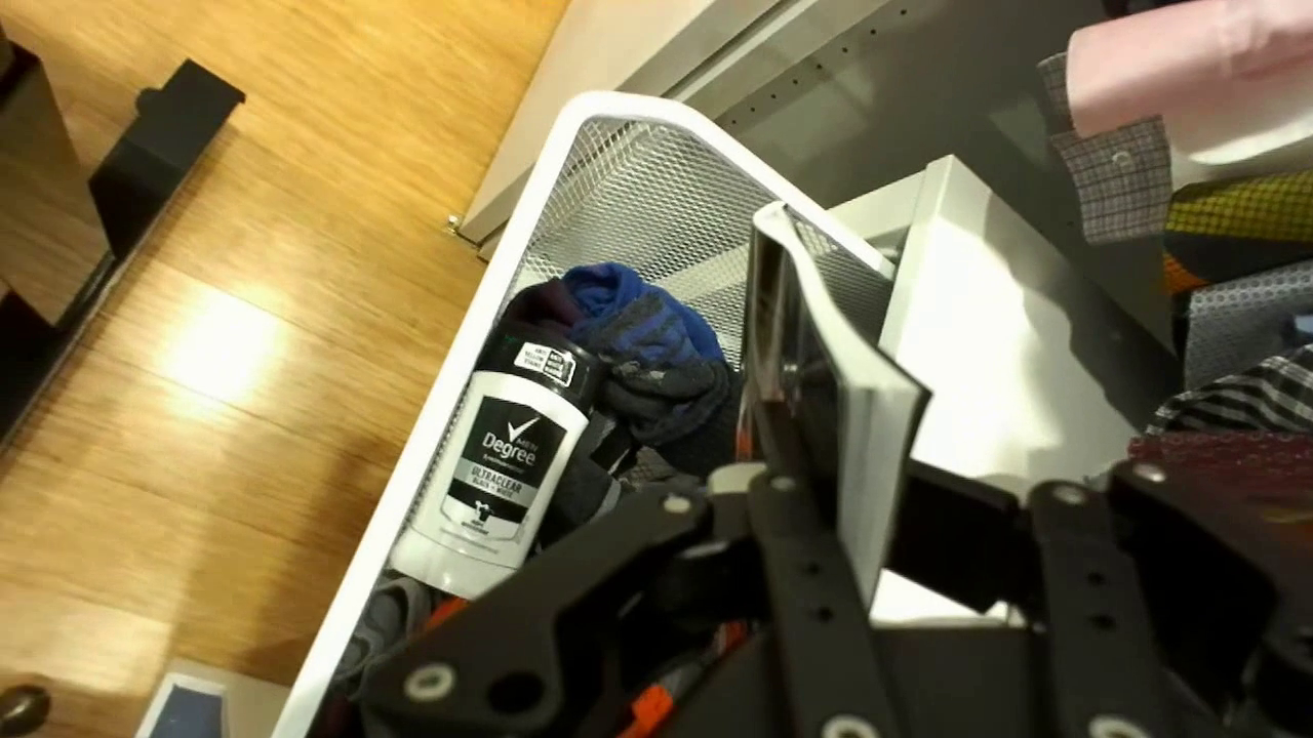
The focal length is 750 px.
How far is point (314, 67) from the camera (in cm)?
113.8
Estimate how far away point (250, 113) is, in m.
1.09
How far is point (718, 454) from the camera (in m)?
0.45
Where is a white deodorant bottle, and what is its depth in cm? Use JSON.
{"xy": [535, 380], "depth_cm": 40.1}
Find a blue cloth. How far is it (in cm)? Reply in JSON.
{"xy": [603, 285], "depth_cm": 47.6}
